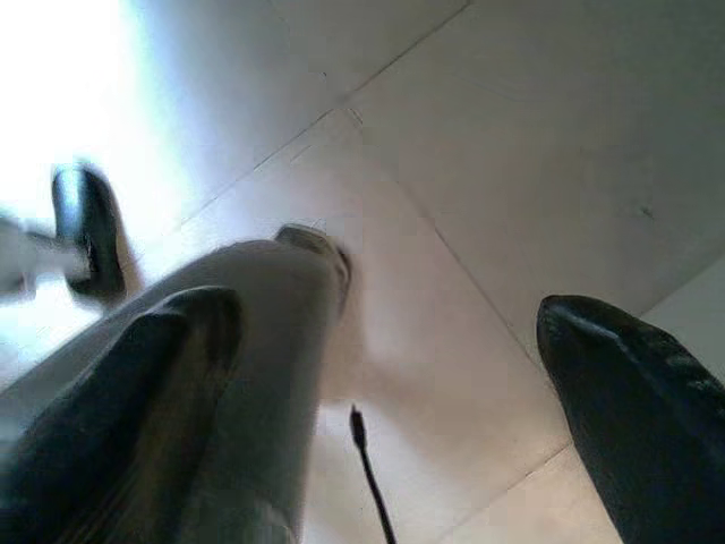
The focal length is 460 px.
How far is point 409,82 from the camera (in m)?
0.544

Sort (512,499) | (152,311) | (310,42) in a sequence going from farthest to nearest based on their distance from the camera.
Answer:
(512,499) → (310,42) → (152,311)

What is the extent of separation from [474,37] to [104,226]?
1.661ft

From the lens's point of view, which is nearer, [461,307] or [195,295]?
[195,295]

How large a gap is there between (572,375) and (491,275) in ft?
1.697

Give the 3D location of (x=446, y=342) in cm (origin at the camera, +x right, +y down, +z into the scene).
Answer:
(11.0, 9.9, 60.0)

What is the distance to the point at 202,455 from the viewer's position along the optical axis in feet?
0.287

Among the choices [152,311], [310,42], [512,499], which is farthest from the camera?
[512,499]

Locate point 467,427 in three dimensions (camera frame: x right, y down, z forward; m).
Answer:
(0.140, 0.217, 0.616)

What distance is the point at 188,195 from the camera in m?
0.580

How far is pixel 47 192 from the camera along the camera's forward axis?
58.0cm

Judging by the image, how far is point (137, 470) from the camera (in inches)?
2.38

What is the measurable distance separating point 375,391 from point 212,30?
19.18 inches

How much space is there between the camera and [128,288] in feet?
1.927

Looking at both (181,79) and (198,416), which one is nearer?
(198,416)

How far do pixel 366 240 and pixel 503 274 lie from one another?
0.181 m

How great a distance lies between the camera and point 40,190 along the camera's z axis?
579 millimetres

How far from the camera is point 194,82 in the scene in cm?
54.8

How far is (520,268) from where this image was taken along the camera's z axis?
0.587m

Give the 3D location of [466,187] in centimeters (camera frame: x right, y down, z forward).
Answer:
(12.8, -9.8, 57.1)

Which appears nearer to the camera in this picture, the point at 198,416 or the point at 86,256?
the point at 198,416

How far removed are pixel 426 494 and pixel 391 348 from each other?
8.38 inches
